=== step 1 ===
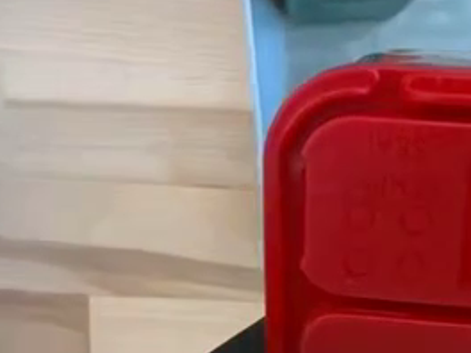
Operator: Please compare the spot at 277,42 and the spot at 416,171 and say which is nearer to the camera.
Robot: the spot at 416,171
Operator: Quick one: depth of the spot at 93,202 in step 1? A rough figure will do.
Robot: about 247mm
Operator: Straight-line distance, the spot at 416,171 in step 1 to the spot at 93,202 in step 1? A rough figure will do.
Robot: about 199mm
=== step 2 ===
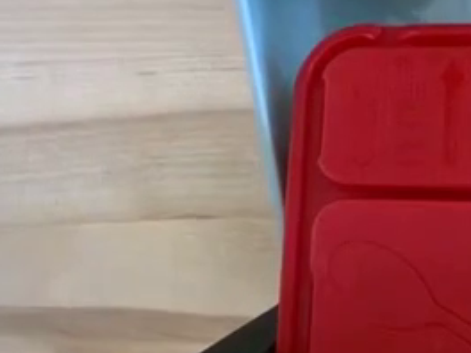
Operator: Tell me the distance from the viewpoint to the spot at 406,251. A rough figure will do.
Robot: about 75mm
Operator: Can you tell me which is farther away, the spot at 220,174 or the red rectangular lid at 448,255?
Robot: the spot at 220,174
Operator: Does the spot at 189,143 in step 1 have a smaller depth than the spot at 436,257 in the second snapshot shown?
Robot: no
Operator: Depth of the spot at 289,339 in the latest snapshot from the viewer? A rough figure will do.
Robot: about 80mm
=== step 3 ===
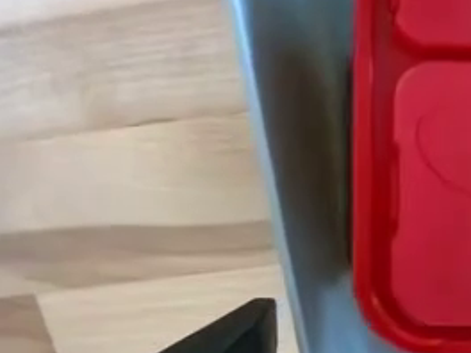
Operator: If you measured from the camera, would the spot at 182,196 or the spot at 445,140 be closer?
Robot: the spot at 445,140
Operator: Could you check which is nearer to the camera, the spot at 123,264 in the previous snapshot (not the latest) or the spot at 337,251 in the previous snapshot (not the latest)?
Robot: the spot at 337,251 in the previous snapshot (not the latest)
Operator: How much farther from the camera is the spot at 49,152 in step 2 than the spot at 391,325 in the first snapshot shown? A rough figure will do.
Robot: 118mm
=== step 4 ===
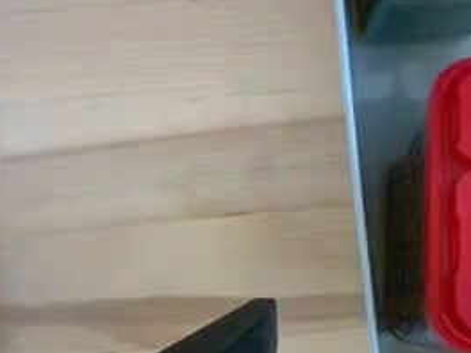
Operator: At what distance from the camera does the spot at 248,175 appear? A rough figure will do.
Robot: about 214mm
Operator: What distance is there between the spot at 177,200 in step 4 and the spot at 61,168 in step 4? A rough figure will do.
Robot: about 41mm
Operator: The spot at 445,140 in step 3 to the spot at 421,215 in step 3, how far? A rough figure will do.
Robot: about 10mm
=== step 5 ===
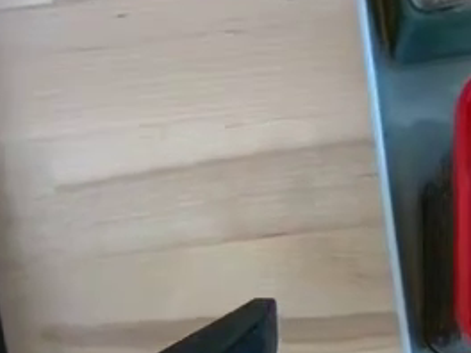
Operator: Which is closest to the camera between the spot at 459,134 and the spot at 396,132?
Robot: the spot at 459,134
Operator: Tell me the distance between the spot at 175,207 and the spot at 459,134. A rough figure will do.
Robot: about 126mm
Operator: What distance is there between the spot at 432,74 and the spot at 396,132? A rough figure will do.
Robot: about 24mm
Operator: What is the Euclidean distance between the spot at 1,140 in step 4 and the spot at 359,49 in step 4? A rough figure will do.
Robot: about 129mm
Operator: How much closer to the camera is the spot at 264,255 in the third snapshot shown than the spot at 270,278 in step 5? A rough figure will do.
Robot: 39mm
